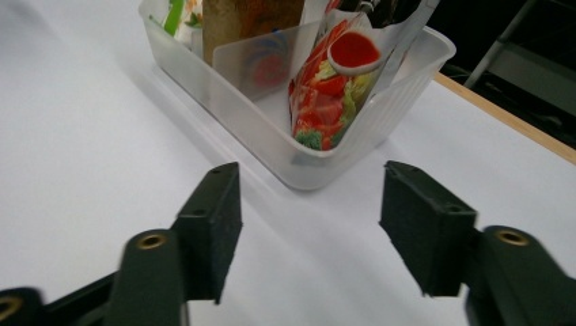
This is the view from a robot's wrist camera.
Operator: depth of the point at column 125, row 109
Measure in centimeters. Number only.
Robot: 24.3
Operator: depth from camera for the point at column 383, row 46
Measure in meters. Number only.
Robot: 0.151
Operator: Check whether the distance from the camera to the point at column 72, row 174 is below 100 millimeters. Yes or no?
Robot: No
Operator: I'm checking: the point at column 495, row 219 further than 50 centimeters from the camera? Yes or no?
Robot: No
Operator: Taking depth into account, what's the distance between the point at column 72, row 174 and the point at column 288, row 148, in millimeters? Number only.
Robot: 145
